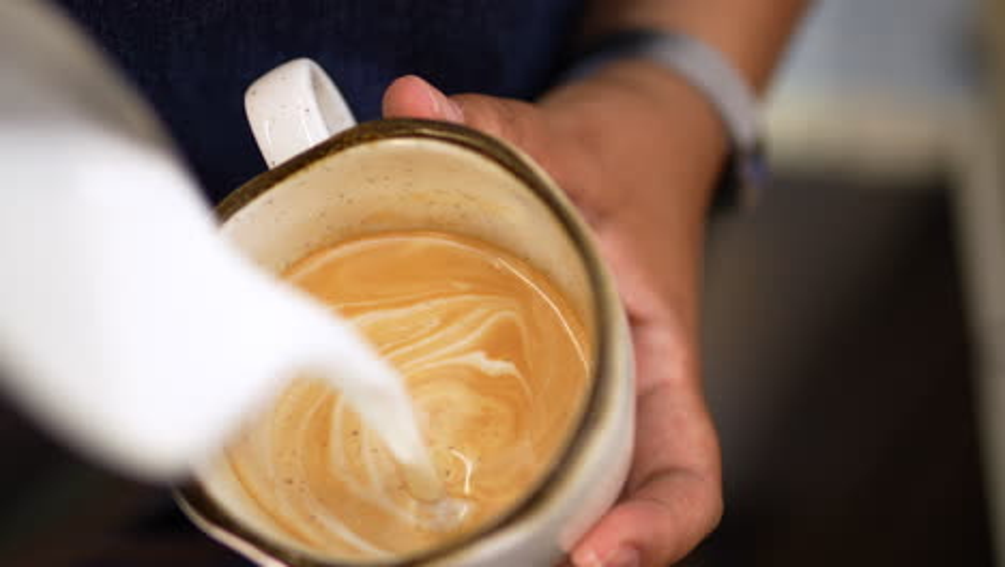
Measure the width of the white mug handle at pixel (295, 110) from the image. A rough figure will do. 0.02m
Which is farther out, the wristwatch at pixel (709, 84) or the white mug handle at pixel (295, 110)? the wristwatch
